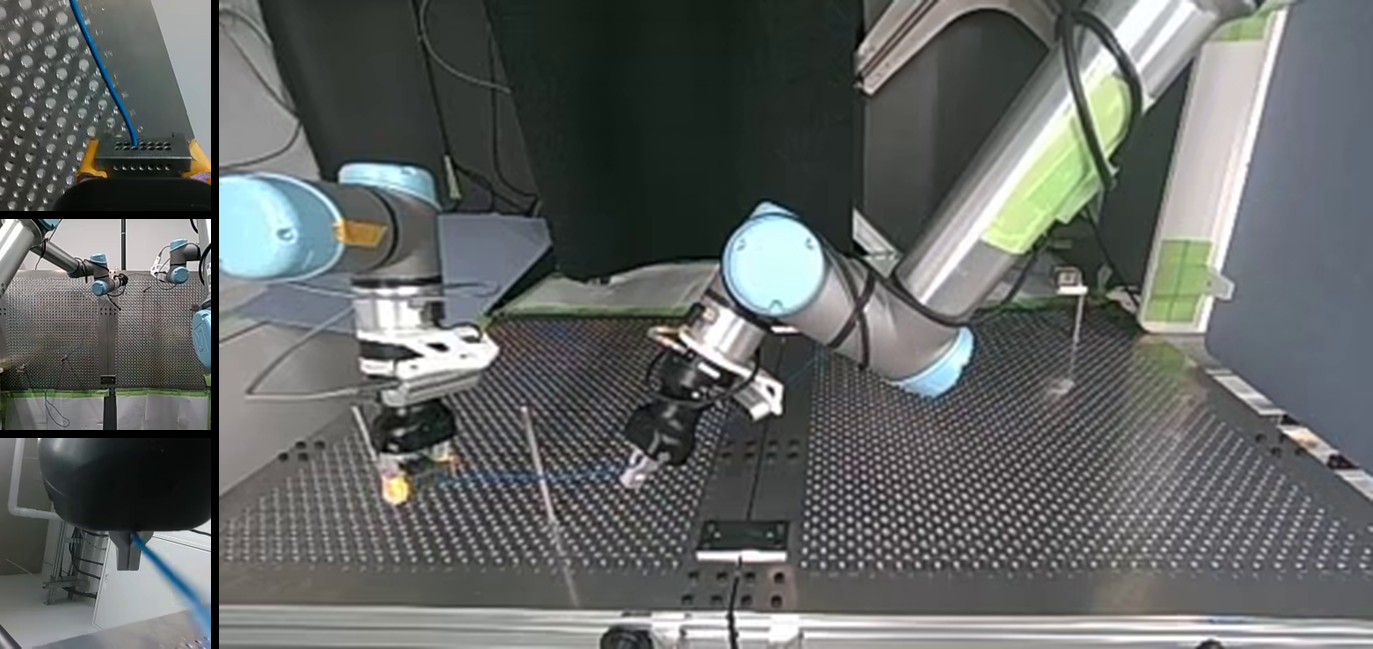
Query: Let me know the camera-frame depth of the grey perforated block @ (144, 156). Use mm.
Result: 111 mm
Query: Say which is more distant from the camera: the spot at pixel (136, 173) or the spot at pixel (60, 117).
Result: the spot at pixel (60, 117)
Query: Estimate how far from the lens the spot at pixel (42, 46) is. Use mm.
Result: 222 mm
